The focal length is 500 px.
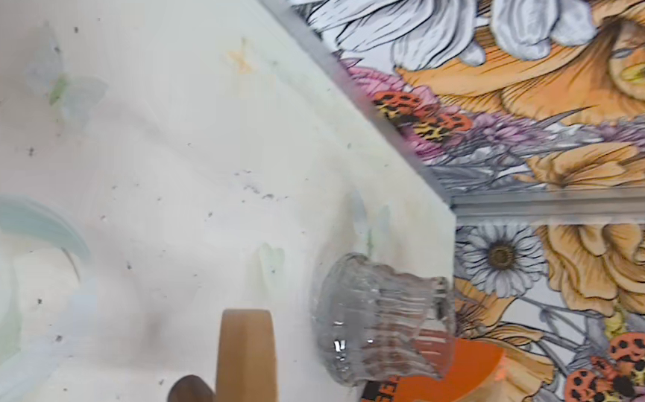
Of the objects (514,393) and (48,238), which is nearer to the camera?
(48,238)

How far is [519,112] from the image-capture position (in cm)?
60.6

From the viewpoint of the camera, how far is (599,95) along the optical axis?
1.832 feet

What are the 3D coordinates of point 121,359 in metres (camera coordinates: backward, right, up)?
(-0.242, -0.105, -0.077)

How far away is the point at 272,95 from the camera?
1.254 ft

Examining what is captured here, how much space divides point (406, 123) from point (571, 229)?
0.36 meters

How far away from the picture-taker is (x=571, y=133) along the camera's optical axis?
25.44 inches

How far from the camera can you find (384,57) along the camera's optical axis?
20.41 inches

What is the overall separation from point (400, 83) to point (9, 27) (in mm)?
420

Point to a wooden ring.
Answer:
(246, 401)

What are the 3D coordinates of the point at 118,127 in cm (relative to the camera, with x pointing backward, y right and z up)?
(-25.0, -10.7, 3.5)

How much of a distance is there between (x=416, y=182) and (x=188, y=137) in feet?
1.40

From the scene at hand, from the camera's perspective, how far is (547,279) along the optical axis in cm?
83.7

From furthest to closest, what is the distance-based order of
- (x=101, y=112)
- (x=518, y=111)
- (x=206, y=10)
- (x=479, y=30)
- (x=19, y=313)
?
(x=518, y=111) → (x=479, y=30) → (x=206, y=10) → (x=101, y=112) → (x=19, y=313)

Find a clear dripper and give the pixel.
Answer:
[385,316]

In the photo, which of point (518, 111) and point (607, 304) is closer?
point (518, 111)

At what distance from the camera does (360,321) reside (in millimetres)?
401

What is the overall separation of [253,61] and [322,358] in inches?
9.30

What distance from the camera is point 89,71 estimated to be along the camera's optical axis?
0.774 feet
